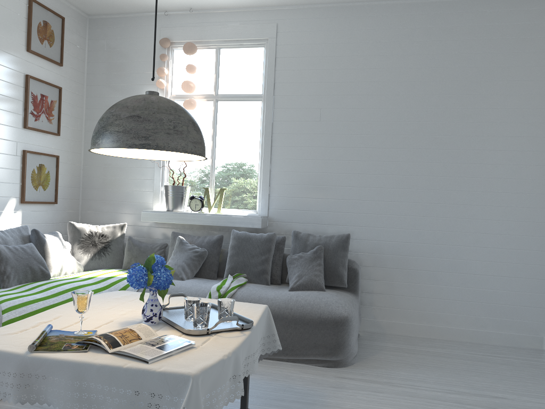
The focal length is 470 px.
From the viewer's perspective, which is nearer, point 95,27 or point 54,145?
point 54,145

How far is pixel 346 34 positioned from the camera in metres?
5.35

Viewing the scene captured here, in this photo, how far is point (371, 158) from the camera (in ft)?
17.4

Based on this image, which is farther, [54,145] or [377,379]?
[54,145]

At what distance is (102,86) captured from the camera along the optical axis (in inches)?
239

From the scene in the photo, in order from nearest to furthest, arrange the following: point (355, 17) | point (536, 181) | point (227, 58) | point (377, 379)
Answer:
point (377, 379), point (536, 181), point (355, 17), point (227, 58)

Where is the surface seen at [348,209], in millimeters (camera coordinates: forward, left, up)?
(5365, -862, 40)

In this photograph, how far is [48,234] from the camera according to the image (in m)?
4.91

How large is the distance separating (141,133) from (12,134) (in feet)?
11.6

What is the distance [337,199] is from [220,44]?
236 centimetres

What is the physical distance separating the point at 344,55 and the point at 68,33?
3.34m

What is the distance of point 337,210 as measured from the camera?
17.7 ft

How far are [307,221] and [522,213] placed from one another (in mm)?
2275

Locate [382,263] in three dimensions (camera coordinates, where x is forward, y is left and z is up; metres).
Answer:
(5.28, -1.24, -0.57)

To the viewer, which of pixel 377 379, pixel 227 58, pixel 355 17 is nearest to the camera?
pixel 377 379

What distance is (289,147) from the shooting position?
551 centimetres

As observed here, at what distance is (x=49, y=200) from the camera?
5.53m

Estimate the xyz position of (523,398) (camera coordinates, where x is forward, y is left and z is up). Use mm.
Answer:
(3537, -1885, -1390)

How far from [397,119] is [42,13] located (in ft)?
13.5

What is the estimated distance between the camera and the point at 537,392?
3.68 meters

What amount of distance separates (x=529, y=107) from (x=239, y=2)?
3.38 m

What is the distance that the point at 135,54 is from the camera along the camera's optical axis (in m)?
5.95

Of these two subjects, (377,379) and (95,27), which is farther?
(95,27)
